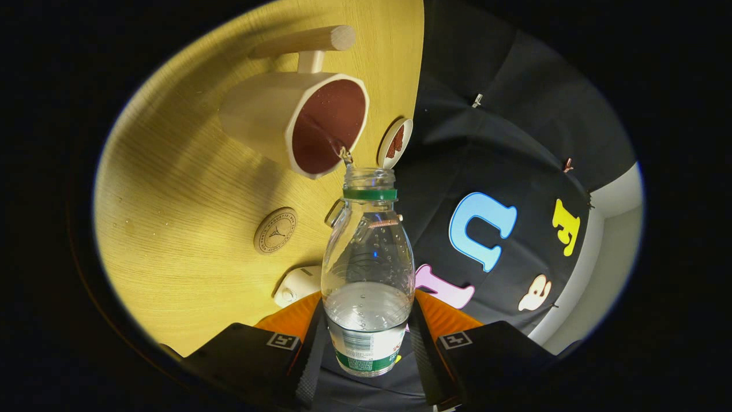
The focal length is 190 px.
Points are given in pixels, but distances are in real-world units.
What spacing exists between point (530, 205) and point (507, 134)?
1.450 ft

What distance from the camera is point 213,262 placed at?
16.6 cm

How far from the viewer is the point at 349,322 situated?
92mm

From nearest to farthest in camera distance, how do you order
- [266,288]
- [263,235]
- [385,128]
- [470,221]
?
[263,235]
[266,288]
[385,128]
[470,221]

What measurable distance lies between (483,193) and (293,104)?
845 mm

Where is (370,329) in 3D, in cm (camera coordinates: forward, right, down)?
(8.9, 0.2, 8.4)

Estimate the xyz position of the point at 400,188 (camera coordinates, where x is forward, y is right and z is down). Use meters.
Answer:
(0.754, 0.140, -0.082)

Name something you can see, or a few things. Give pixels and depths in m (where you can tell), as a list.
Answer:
- cup [296, 122]
- desk [186, 240]
- round wooden coaster [274, 231]: 0.262 m
- small round dish [395, 143]: 0.574 m
- bottle [368, 274]: 0.096 m
- pale wooden handle [305, 40]

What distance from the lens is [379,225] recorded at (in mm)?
103

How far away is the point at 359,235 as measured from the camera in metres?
0.10

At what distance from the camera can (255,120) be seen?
8.1 cm

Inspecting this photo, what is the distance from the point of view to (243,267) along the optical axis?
0.23 meters

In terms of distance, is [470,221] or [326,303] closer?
[326,303]

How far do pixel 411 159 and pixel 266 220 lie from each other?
2.304 ft

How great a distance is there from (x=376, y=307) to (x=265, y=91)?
15.5 centimetres

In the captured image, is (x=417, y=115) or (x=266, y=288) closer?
(x=266, y=288)

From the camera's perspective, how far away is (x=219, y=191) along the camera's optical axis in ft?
0.48

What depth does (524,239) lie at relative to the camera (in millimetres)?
633
